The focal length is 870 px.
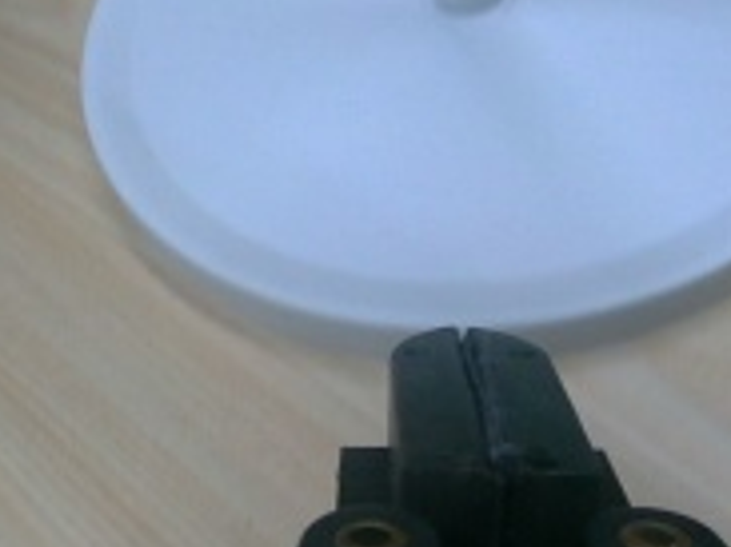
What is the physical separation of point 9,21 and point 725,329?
224 millimetres

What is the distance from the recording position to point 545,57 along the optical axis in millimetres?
211

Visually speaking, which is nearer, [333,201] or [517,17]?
[333,201]

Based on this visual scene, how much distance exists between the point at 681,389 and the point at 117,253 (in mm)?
133

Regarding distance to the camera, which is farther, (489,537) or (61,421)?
(61,421)

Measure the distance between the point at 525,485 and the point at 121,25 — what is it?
0.671 ft

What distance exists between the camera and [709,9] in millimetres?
211

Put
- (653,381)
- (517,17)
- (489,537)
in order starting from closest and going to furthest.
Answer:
(489,537), (653,381), (517,17)

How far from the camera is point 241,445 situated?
0.179 meters

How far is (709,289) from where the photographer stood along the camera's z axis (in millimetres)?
174

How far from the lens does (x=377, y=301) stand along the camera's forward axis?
179mm

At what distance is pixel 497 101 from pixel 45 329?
11.8cm

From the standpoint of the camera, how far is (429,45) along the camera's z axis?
220 mm

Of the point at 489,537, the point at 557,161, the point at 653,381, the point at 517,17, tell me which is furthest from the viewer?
the point at 517,17

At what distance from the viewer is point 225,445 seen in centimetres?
17.9

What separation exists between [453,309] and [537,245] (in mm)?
23

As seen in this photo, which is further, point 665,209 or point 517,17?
point 517,17

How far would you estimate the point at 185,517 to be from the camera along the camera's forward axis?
17.1 centimetres

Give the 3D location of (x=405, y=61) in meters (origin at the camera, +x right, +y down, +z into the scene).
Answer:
(0.010, -0.052, 0.219)

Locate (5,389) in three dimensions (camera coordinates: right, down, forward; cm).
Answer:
(-8.1, 2.6, 19.6)

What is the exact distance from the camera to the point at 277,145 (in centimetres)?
21.0

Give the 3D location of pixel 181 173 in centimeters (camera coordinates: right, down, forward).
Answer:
(-4.3, -2.3, 21.0)

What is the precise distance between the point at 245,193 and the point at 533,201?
66 mm
